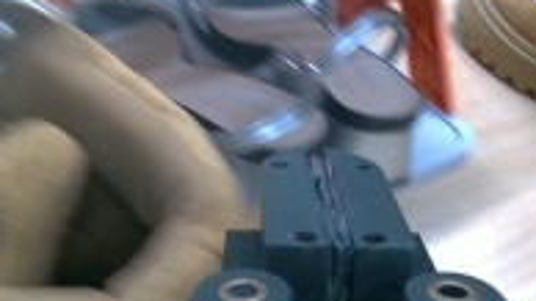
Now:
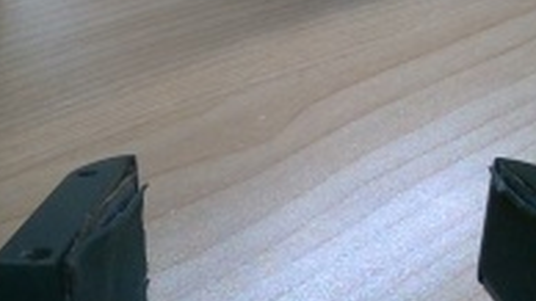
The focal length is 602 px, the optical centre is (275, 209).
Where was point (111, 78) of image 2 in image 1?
out of view
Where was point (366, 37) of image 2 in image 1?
out of view
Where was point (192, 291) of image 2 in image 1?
out of view
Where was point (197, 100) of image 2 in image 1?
out of view
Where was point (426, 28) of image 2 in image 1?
out of view
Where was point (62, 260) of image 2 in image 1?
on the gripper
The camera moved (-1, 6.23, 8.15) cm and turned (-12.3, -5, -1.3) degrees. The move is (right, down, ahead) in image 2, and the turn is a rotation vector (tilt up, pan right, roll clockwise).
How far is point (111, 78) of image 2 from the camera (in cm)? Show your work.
Same point in image 1: out of view, so can't triangulate
Depth ≈ 17.2 cm
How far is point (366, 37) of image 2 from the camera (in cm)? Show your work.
Same point in image 1: out of view, so can't triangulate
Depth ≈ 19.1 cm
